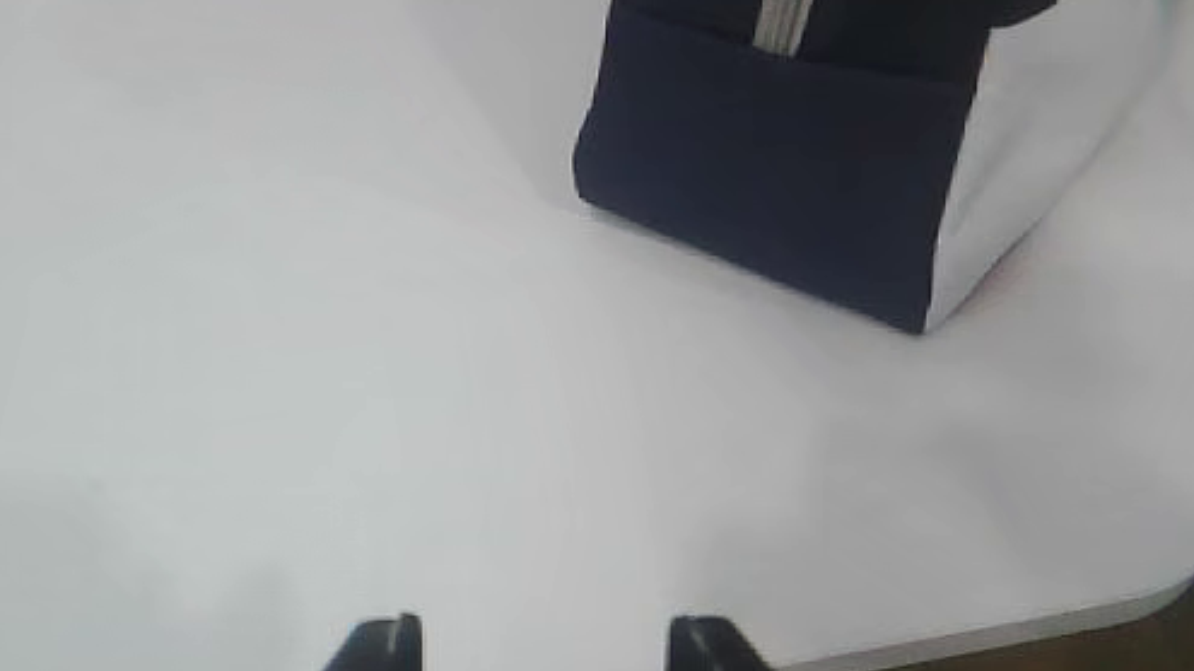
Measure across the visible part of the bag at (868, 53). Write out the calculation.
Actual span ≈ 16.2 cm
Edges: (611, 4), (1130, 103)
Apparent span = √((1130 - 611)² + (103 - 4)²) = 528 px
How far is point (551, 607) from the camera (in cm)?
34.8
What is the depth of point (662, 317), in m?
0.405
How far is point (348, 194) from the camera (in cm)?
45.5
